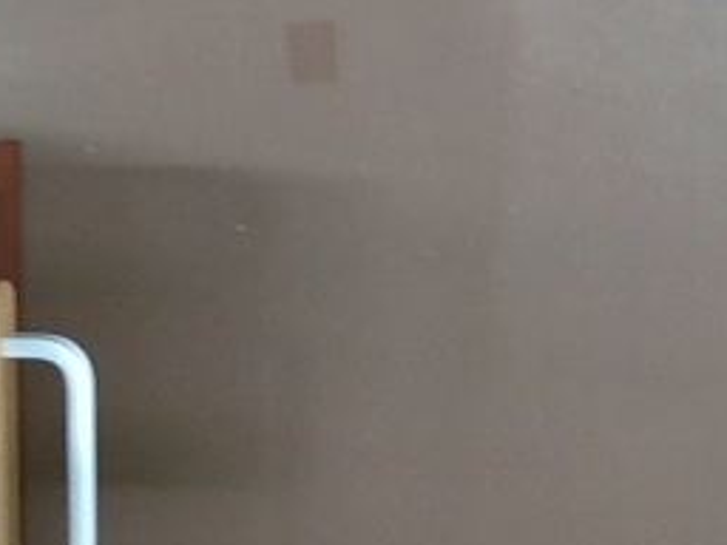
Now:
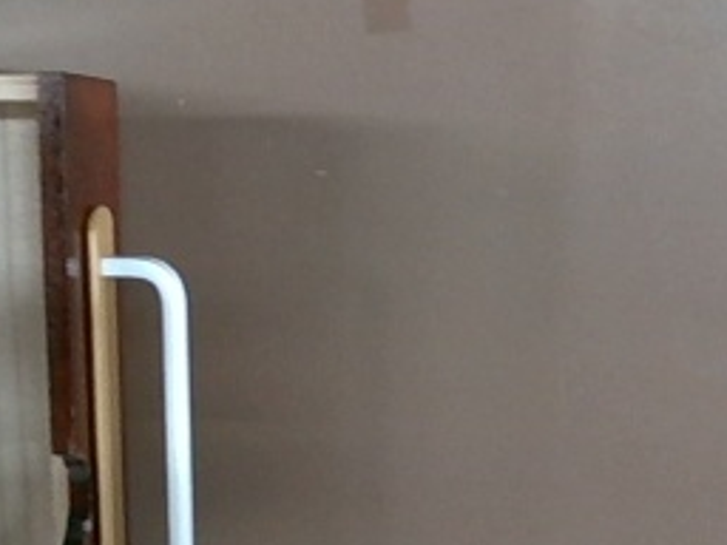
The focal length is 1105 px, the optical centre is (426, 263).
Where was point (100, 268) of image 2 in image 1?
[0, 348]
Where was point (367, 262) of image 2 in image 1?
[288, 321]
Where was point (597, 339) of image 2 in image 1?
[526, 403]
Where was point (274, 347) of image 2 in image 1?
[187, 409]
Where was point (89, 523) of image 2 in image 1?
out of view
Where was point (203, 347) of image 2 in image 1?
[111, 408]
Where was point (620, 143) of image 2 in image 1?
[553, 203]
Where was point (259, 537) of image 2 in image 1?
out of view
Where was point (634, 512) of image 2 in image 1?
out of view
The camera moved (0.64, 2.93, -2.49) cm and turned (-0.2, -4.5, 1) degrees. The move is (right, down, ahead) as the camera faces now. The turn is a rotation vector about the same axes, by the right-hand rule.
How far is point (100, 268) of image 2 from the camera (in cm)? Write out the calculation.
Match in image 1: (0, 348)
Lens distortion: small
Corrected for the turn = (0, 348) rotated by (0.2, 4.5, -1) degrees = (98, 348)
Shift in y = 348 - 268 = 80 px
Pixels from centre = 348 - 263 = 85 px
Depth = (focal length * move down - pixels from centre * move ahead) / shift = (1105 * 2.93 - 85 * (-2.49)) / 80 = (3237.65 - (-211.65)) / 80 = 3449.3 / 80 = 43.1 cm
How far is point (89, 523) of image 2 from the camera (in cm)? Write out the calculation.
Match in image 1: out of view, so can't triangulate
Estimated depth ≈ 42.3 cm
